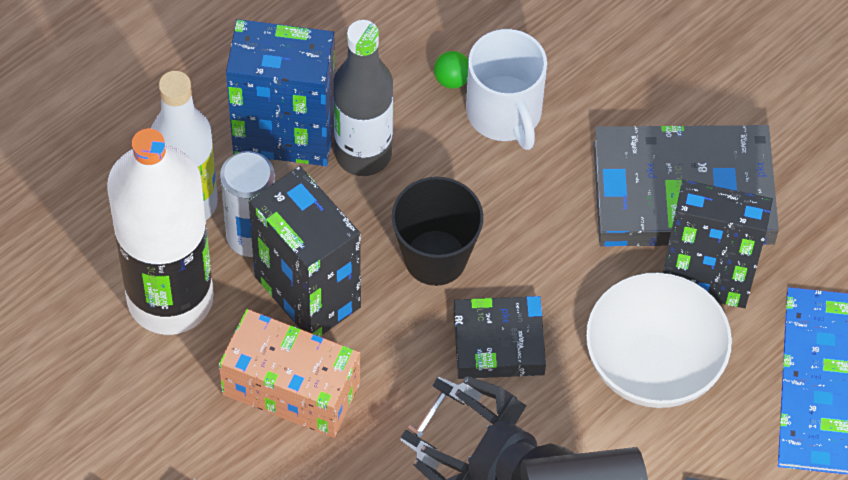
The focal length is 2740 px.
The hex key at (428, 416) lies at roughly 2.63 m from the camera.
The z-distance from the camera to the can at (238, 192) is 2.68 m.
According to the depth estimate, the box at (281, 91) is 2.73 m from the camera.
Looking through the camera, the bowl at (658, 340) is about 2.76 m away.
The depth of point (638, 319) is 2.76 m.
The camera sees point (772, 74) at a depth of 2.92 m.
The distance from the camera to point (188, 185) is 2.55 m.
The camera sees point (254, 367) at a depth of 2.66 m.
